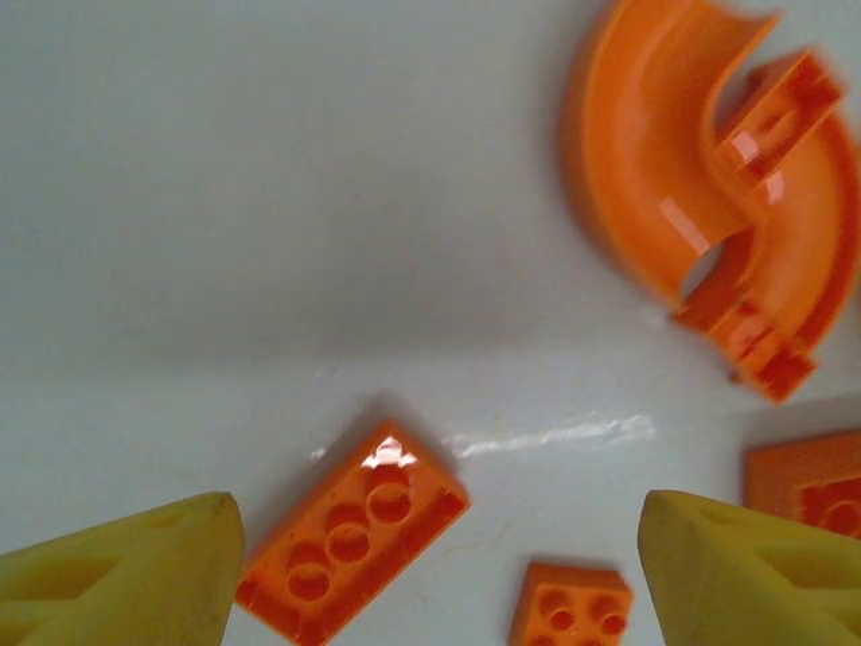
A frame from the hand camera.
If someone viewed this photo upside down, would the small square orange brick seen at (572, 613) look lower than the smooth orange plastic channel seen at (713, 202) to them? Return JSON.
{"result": "no"}
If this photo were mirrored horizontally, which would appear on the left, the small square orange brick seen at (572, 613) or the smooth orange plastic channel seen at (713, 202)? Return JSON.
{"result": "the smooth orange plastic channel"}
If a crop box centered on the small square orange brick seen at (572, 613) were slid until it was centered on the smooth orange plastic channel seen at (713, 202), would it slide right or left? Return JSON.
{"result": "right"}
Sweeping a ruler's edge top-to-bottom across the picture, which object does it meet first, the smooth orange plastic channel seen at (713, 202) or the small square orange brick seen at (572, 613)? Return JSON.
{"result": "the smooth orange plastic channel"}
